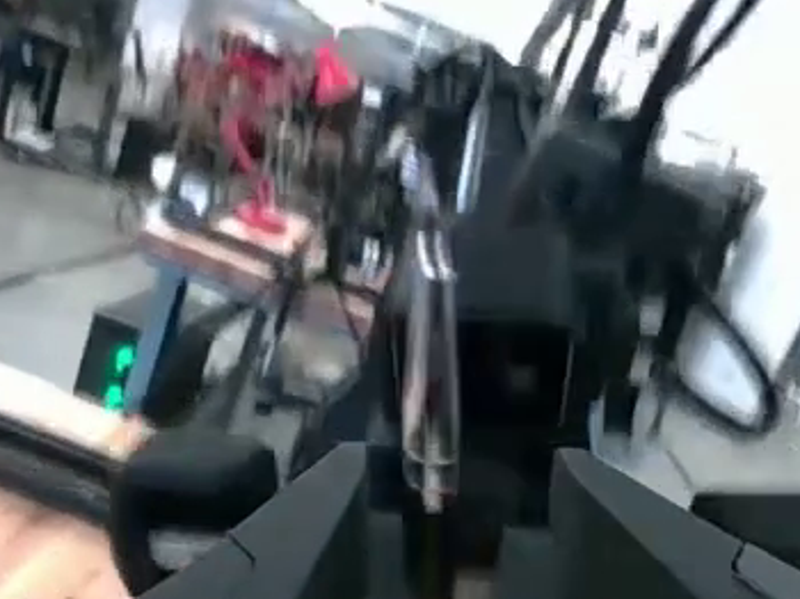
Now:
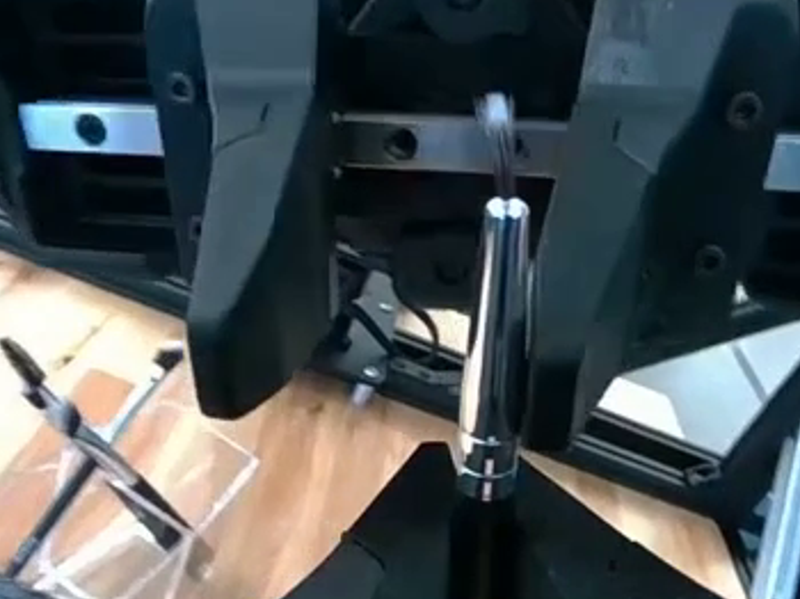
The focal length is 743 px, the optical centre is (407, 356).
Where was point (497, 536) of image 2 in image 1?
on the gripper
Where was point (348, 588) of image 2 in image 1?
on the gripper
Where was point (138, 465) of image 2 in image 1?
out of view
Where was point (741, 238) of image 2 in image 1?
moved
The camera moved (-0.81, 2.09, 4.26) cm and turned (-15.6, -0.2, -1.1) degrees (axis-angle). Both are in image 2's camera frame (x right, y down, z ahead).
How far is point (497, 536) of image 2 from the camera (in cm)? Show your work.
Match in image 1: it moves with the camera, so can't triangulate
Depth ≈ 8.6 cm
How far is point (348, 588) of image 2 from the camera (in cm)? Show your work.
Match in image 1: it moves with the camera, so can't triangulate
Depth ≈ 6.4 cm
